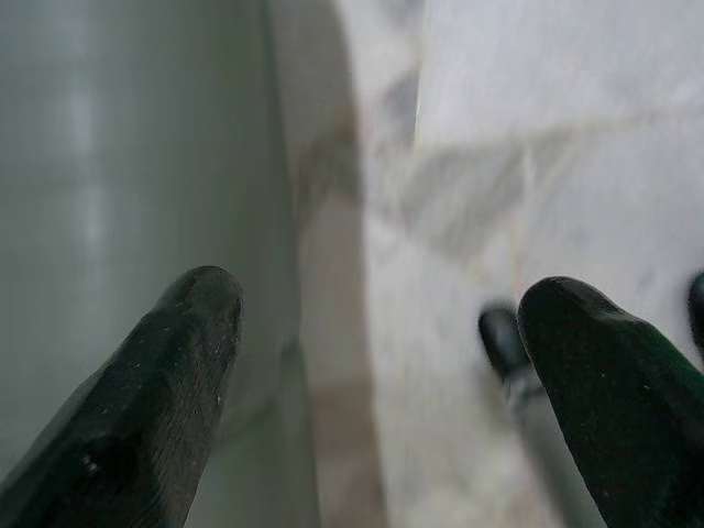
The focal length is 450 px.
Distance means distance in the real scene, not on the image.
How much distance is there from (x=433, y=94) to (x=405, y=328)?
1.179 feet

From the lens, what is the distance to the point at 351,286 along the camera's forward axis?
720mm

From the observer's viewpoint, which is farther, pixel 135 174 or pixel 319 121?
pixel 319 121

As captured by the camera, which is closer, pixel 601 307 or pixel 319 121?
pixel 601 307

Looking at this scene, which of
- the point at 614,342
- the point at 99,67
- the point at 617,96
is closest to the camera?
the point at 614,342

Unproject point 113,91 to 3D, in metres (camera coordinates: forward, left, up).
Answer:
(0.321, 0.176, 0.124)

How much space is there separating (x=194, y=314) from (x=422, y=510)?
76.4cm

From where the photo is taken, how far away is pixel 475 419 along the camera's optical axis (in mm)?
692

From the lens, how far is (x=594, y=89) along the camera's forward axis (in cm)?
63.4

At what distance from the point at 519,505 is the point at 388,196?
51.3 cm

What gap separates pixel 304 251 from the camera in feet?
2.41

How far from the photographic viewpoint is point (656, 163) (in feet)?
2.05

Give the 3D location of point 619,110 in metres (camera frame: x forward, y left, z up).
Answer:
(0.630, -0.365, 0.217)

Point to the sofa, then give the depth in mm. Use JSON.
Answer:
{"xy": [109, 165], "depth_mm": 322}

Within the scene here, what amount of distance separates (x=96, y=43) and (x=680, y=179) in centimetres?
69.9

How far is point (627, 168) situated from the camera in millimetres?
631

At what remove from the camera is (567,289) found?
3.47 inches

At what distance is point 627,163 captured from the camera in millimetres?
631
